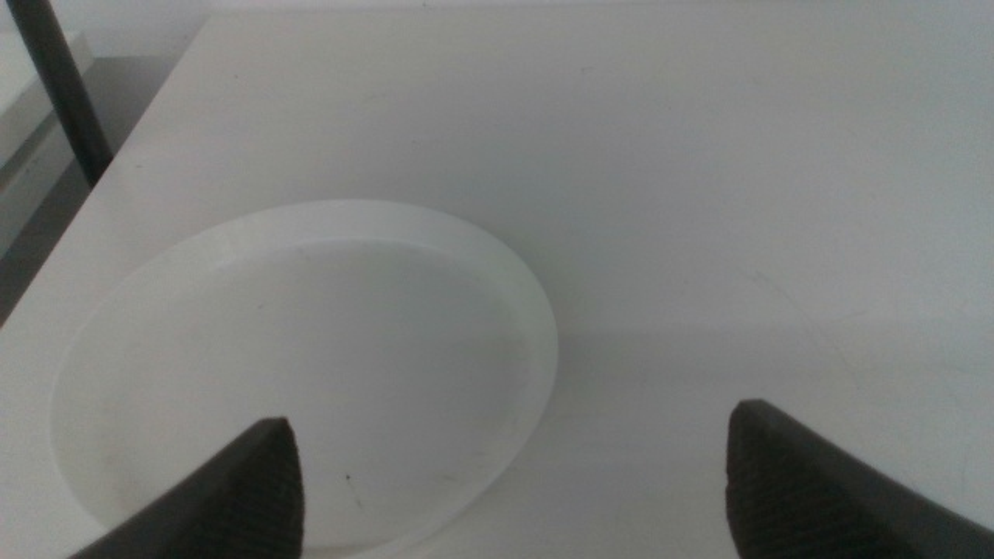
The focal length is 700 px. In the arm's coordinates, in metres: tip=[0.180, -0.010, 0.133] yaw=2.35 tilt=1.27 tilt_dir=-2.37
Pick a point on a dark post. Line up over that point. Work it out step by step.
Dark post: pixel (81, 132)
Going straight down, the gripper lands: below the image
Offset right in the image: about -0.233 m
Offset up in the image: about 0.291 m
Image right, in the arm's axes = (cos(yaw), sin(yaw)) = (cos(2.35), sin(2.35)) = (-0.703, 0.711)
Image up, in the arm's axes = (-sin(yaw), cos(yaw)) = (-0.711, -0.703)
Move = offset right * image right + offset up * image up = -0.233 * (-0.703, 0.711) + 0.291 * (-0.711, -0.703) = (-0.043, -0.370) m
Goal = tip + move = (0.180, -0.010) + (-0.043, -0.370) = (0.137, -0.380) m
Distance to move = sqrt((-0.043)^2 + (-0.370)^2) = 0.372 m
Already lined up (within 0.02 m)? 0.372 >= 0.02, so no
